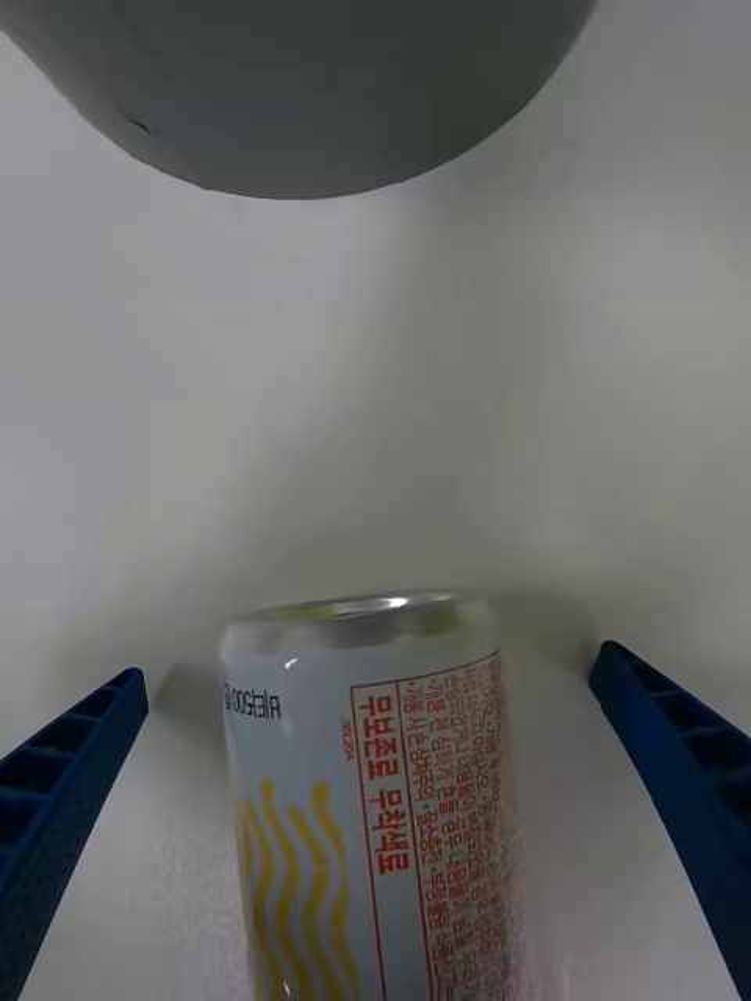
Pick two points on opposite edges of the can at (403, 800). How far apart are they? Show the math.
Physical span ≈ 4.5 cm
Edge pixels: (236, 810), (507, 795)
Span in pixels = √((507 - 236)² + (810 - 795)²) = 271 px
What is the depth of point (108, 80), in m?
0.12
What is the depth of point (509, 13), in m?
0.12
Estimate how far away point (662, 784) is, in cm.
11.1
